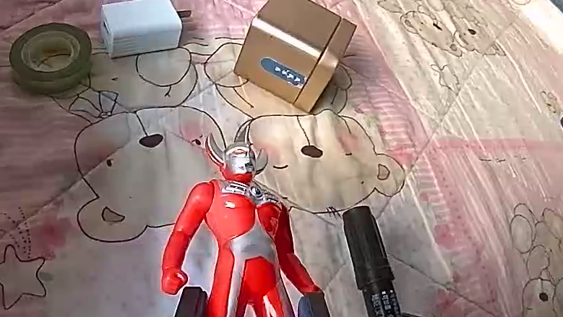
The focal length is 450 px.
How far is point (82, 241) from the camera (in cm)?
18.3
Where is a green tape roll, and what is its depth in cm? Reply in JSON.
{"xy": [49, 57], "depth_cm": 22.5}
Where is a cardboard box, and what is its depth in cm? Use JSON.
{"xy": [294, 48], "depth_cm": 22.7}
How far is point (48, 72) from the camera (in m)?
0.214
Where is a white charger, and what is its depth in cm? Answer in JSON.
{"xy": [145, 24], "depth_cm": 23.7}
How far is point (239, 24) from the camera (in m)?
0.284
